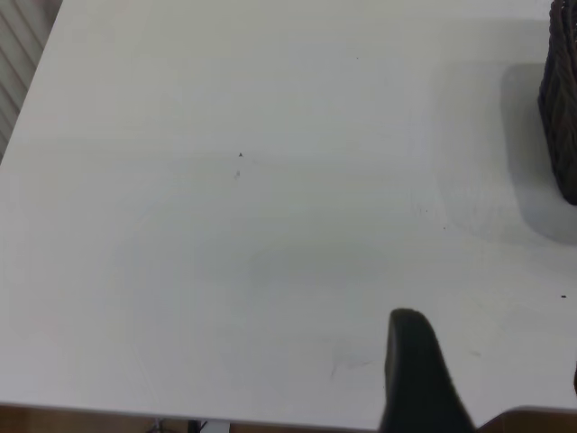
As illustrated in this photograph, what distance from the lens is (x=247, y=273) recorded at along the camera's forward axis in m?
0.45

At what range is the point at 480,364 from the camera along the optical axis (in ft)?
1.38

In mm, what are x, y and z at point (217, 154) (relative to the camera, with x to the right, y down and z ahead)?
(-71, -63, 507)

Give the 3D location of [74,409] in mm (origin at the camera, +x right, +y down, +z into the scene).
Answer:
(-161, 137, 409)

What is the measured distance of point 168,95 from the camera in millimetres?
538

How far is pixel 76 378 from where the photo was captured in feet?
1.36

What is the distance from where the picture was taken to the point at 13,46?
71.4 centimetres

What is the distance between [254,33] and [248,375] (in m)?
0.35

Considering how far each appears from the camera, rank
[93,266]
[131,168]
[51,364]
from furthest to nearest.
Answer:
1. [131,168]
2. [93,266]
3. [51,364]

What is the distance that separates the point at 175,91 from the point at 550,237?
1.204 feet

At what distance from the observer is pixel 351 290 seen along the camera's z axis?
1.467 feet

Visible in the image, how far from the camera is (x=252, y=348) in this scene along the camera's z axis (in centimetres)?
42.5

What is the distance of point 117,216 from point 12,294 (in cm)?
10.1

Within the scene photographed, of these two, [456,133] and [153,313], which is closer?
[153,313]

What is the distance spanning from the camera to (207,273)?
0.45 metres

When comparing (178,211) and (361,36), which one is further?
(361,36)

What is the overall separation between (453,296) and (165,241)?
0.24m

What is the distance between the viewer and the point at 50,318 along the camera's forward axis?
1.431ft

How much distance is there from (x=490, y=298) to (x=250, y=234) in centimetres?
20.3

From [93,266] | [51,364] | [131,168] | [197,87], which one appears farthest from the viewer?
[197,87]

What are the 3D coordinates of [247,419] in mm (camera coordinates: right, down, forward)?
(-34, 142, 403)

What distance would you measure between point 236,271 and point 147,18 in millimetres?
304

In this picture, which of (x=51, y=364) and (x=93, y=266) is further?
(x=93, y=266)
